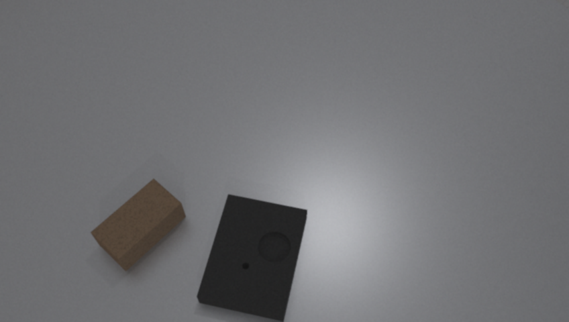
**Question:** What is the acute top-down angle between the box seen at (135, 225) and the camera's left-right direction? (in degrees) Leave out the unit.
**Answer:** 48

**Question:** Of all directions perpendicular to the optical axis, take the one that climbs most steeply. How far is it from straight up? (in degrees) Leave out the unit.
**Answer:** 59

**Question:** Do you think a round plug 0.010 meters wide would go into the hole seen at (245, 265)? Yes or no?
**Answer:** no

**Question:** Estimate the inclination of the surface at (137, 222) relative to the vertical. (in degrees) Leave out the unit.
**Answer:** 90

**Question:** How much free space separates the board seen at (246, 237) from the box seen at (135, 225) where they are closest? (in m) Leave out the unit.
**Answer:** 0.031

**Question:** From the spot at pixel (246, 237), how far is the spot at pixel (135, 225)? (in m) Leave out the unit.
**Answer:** 0.084

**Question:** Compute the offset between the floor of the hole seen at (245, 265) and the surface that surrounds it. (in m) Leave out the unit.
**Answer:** 0.008

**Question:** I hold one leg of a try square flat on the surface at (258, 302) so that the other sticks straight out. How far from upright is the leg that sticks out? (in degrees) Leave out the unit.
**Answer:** 0

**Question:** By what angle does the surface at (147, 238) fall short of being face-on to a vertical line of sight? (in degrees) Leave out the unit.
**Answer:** 90

